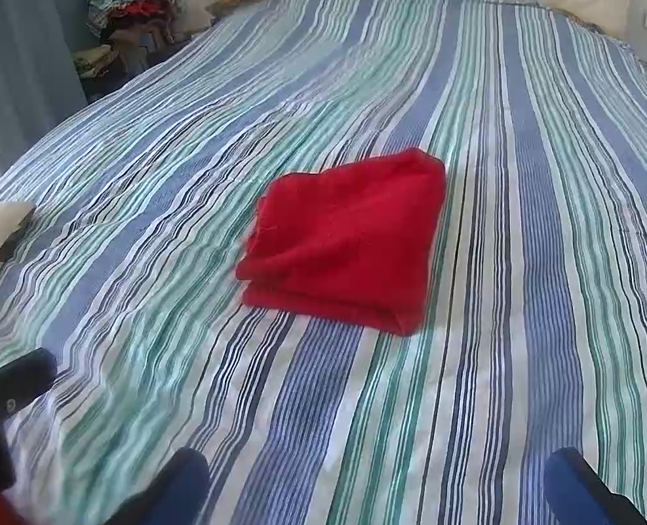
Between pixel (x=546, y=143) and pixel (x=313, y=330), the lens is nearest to pixel (x=313, y=330).
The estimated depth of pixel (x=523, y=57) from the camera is 104 centimetres.
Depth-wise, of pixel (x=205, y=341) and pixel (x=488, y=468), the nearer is pixel (x=488, y=468).
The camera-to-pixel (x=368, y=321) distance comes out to 37 centimetres.
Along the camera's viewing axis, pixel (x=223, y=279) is 44 centimetres out.
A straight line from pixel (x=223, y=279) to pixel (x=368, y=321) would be 17 centimetres long.
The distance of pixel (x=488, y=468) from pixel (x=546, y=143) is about 58 centimetres.
